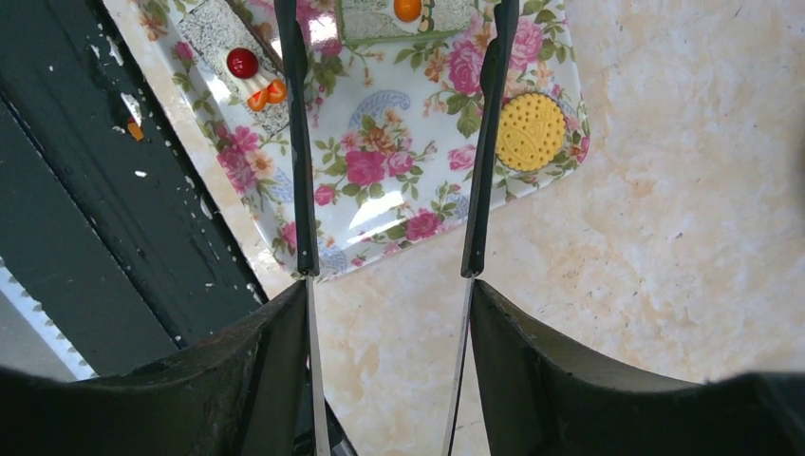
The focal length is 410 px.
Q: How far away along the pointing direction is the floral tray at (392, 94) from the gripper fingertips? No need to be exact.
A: approx. 14cm
